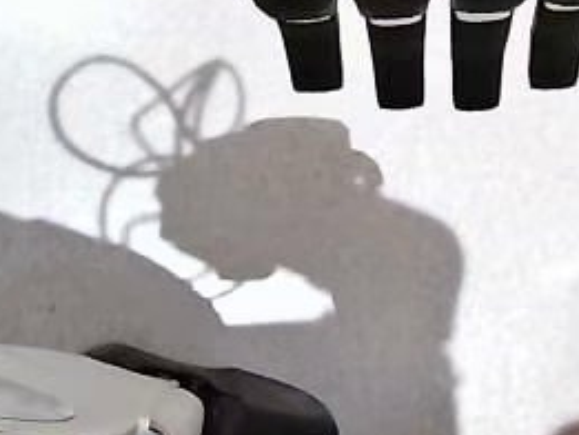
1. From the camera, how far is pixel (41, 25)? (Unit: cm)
52.9 cm
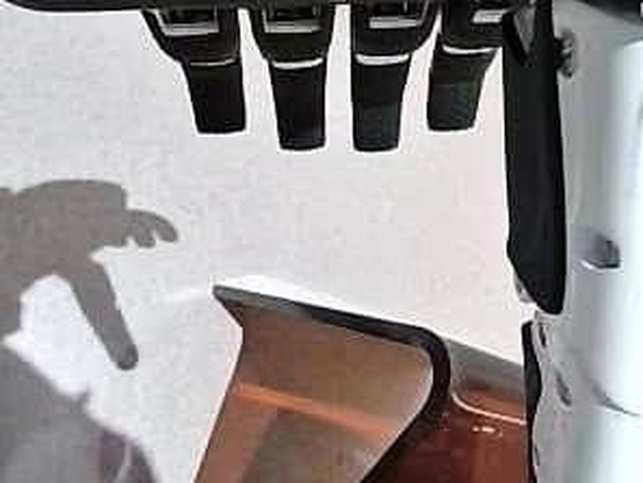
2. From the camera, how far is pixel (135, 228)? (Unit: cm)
60.6 cm
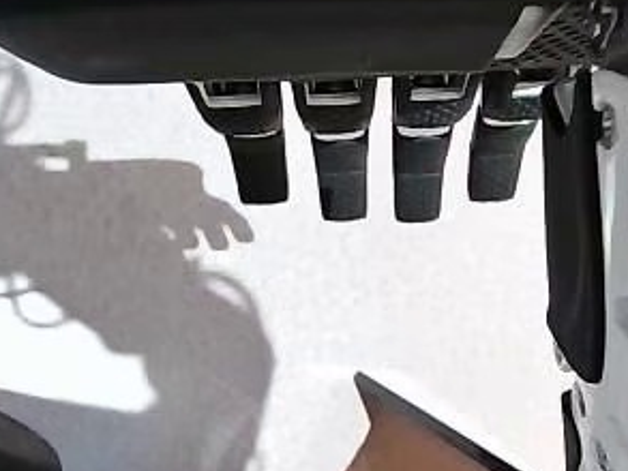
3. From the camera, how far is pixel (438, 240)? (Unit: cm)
63.4 cm
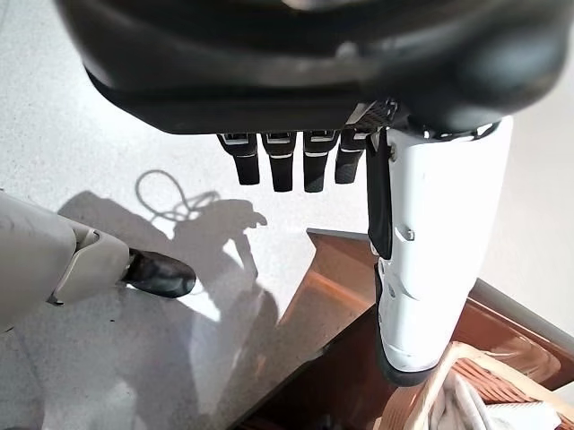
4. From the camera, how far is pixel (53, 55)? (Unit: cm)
49.8 cm
